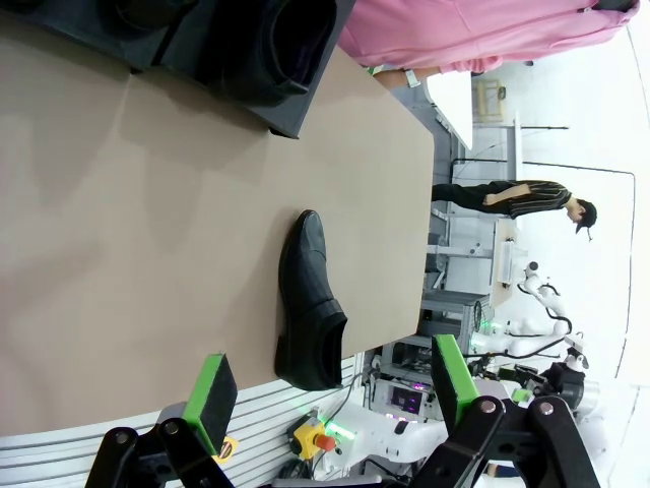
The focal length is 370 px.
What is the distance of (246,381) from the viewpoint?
50.7 centimetres

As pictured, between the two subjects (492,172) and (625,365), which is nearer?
(625,365)

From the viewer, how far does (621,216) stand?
308.0 centimetres

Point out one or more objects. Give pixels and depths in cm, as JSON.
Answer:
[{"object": "stand", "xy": [287, 115], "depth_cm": 43.6}]

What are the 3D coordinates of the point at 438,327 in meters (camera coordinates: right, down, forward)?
(0.878, 0.606, 2.750)

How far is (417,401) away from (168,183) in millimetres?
2700

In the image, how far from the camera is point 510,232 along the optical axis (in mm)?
2670

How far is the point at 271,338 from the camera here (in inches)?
21.46

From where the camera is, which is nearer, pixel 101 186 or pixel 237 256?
pixel 101 186

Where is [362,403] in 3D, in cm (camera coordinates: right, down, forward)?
(11.3, 47.7, 108.2)

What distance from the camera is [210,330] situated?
1.470ft

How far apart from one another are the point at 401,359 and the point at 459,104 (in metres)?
2.121

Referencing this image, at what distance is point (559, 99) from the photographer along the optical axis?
3495 millimetres

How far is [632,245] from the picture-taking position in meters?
2.987

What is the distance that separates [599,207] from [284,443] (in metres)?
4.027

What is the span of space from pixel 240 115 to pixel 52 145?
249mm

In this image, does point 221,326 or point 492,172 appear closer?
point 221,326

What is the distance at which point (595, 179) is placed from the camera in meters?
3.256
